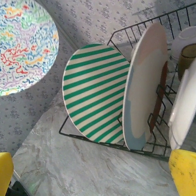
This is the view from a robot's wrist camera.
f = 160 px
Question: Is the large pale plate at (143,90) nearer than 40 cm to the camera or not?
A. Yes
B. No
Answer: A

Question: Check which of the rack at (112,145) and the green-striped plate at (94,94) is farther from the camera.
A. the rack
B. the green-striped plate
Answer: B

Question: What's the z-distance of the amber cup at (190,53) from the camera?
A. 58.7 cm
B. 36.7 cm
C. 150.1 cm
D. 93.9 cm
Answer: B

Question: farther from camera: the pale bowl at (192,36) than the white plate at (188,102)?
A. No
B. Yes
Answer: B

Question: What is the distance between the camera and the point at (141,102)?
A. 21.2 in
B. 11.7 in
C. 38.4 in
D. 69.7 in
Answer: B

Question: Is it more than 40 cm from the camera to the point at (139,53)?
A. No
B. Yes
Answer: A

